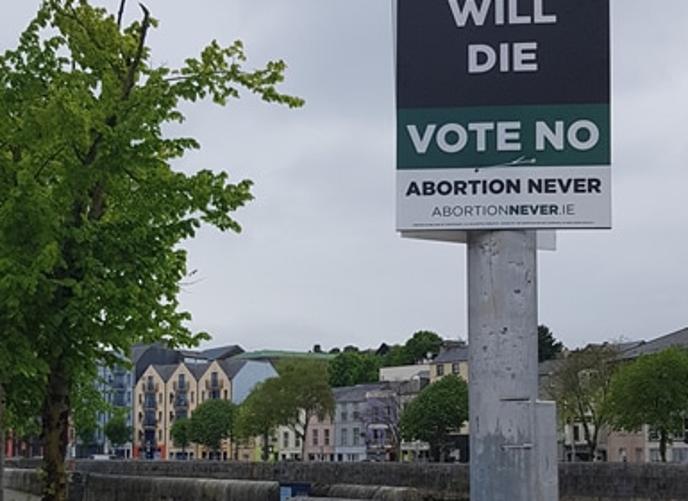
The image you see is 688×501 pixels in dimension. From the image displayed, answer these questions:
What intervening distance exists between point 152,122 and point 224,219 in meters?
1.76

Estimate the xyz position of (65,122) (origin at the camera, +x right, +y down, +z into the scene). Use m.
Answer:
(-3.73, -1.71, 17.83)

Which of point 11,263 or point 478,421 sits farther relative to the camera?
point 11,263

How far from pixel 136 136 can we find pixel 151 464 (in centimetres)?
4441

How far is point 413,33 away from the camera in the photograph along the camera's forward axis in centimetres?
493

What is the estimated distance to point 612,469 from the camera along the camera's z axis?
120 feet

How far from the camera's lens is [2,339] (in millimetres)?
18213

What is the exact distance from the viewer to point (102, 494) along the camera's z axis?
42125 mm

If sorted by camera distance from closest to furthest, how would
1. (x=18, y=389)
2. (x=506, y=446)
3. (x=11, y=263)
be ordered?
(x=506, y=446), (x=11, y=263), (x=18, y=389)

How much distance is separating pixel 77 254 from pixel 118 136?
171 cm

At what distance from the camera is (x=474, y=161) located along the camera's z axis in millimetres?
4863

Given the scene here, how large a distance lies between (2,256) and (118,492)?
23030 millimetres

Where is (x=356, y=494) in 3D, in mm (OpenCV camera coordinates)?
(193, 3856, 21507)

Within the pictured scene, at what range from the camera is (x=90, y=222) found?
60.1 feet

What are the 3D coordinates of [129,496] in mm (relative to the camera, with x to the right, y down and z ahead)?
(-5996, 6869, 37670)

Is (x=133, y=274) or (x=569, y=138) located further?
(x=133, y=274)

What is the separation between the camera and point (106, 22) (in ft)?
65.0

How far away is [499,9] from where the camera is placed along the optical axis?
15.9 feet

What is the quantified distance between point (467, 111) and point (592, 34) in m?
0.52

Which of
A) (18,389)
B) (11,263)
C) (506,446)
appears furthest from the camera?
(18,389)

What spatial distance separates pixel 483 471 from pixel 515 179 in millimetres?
1028

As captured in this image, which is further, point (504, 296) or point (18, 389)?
point (18, 389)

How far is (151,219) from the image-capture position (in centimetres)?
1869
